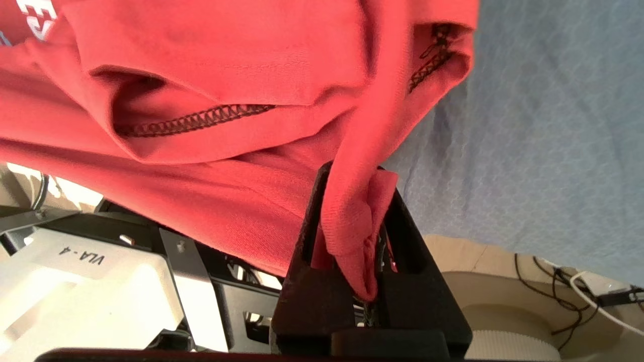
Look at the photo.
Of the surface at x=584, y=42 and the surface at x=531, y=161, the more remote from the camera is the surface at x=531, y=161.
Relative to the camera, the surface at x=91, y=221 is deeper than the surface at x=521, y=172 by 223 mm.
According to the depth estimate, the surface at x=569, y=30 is 118 mm from the camera.
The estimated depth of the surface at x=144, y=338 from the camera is 338 mm.
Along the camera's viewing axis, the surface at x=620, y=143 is 140 mm out.
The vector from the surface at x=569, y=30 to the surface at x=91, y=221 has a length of 465 mm.
